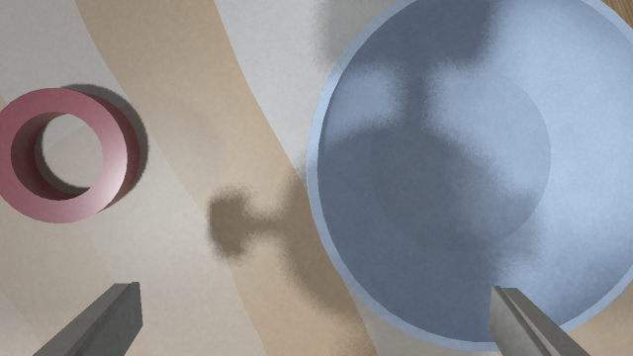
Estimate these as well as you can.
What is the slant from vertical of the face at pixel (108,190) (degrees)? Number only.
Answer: 90
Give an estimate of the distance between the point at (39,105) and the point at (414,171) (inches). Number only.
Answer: 5.7
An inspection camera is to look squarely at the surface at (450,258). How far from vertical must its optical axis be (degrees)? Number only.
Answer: 30
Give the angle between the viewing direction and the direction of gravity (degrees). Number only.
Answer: 8
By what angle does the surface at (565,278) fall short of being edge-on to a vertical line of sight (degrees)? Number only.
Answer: 31
